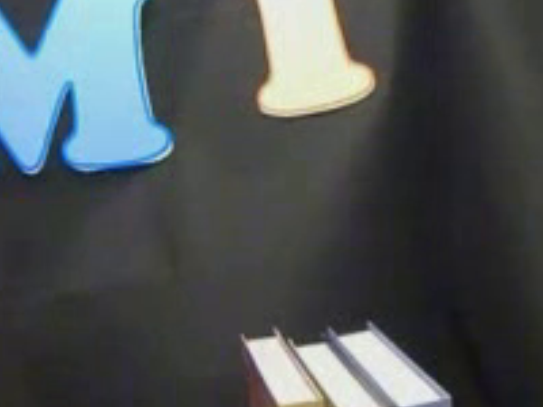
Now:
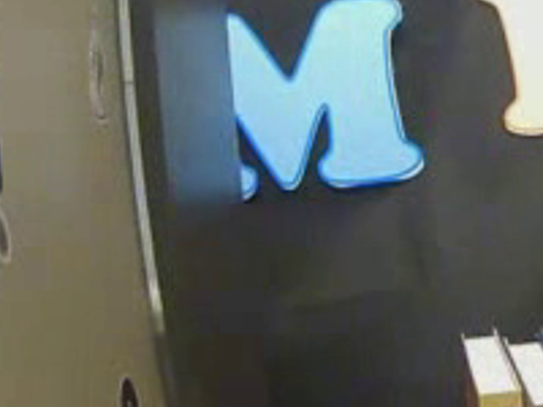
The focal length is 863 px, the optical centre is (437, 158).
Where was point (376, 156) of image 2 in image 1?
[123, 138]
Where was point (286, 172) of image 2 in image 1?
[28, 155]
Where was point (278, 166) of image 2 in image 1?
[20, 149]
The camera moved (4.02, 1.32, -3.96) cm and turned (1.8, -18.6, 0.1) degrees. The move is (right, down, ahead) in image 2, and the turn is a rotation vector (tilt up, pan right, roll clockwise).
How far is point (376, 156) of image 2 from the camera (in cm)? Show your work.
In image 1: (123, 138)
Lens distortion: too large to triangulate
Estimated depth ≈ 118.5 cm
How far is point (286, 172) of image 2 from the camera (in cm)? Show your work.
In image 1: (28, 155)
Lens distortion: too large to triangulate
Estimated depth ≈ 116.9 cm
